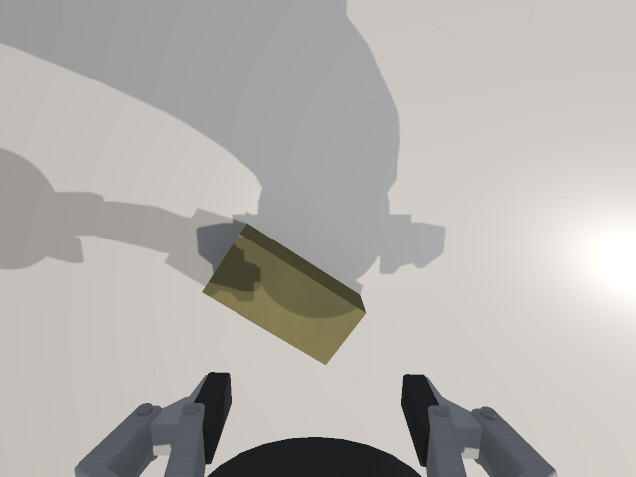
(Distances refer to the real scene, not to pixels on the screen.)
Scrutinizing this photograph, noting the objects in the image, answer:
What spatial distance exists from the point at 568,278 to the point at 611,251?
29 mm

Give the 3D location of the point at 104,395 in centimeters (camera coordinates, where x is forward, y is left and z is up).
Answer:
(23.7, 13.8, -10.2)

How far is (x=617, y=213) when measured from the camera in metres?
0.213

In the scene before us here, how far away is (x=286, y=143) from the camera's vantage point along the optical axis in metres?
0.199

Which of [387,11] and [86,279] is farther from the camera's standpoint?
[86,279]

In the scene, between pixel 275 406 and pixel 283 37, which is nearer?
pixel 283 37

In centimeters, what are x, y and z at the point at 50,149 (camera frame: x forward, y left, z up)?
(19.7, 14.4, 4.8)

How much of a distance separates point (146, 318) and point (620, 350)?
303 mm

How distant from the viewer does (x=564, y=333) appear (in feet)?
0.765

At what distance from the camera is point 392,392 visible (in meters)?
0.242

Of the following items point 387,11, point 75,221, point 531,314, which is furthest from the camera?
point 531,314

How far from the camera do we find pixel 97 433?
245 mm

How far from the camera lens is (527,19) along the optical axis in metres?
0.186

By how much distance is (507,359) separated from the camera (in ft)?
0.778

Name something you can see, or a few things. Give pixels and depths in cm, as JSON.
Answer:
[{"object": "block", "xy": [285, 295], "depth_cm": 19.6}]

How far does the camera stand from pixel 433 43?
18.8 centimetres

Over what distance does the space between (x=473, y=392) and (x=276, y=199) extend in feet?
0.594

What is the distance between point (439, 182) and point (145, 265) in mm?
177
